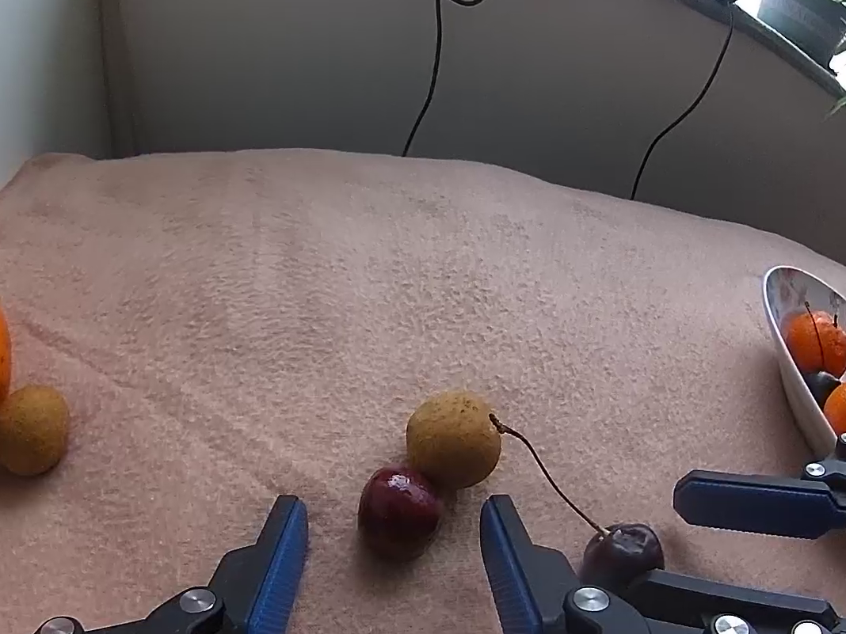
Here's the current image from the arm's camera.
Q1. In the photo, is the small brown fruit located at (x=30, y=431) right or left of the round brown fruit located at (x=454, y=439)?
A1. left

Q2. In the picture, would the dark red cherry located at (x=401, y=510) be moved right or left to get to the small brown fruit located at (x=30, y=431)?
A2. left

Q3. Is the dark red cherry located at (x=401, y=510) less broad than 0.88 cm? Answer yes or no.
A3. No

